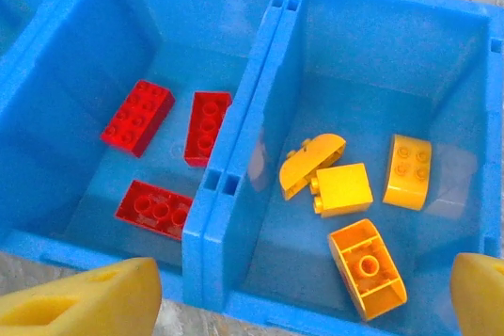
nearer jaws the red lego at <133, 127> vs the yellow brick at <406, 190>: the yellow brick
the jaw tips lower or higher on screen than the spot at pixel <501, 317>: higher
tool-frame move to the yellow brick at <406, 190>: 0.084 m right, 0.095 m down, 0.179 m forward
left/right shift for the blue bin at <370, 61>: 0.061 m right
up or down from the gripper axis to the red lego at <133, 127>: down
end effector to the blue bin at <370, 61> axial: 0.255 m
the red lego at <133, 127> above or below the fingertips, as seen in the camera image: above
